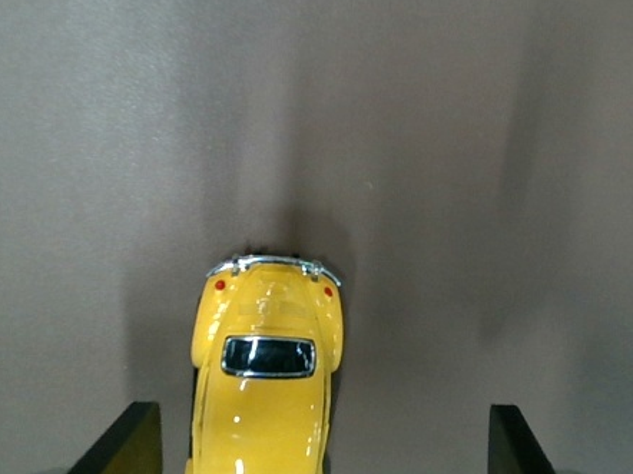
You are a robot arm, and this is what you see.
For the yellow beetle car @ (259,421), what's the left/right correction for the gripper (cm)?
2 cm to the left.
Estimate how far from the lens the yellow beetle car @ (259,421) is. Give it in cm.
About 15 cm.
